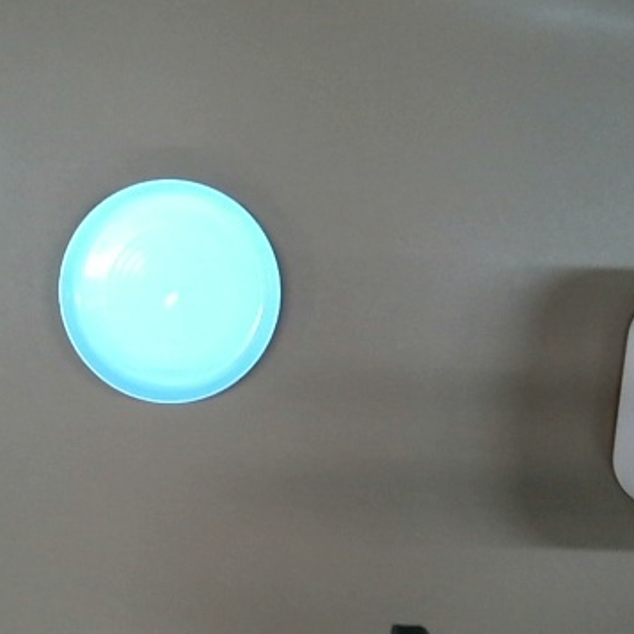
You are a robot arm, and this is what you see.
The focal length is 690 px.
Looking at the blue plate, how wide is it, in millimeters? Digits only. 190
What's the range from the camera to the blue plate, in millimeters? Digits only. 591
